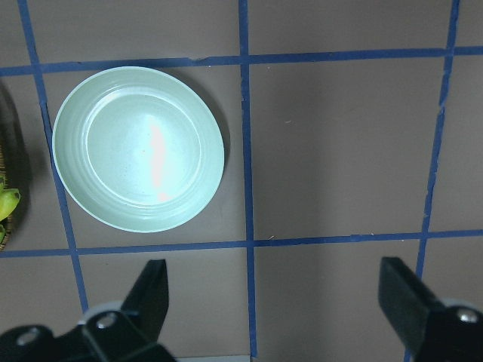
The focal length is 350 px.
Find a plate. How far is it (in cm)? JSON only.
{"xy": [138, 152], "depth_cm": 43.4}
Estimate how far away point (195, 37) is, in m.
0.400
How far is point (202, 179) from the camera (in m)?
0.437
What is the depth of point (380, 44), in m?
0.408
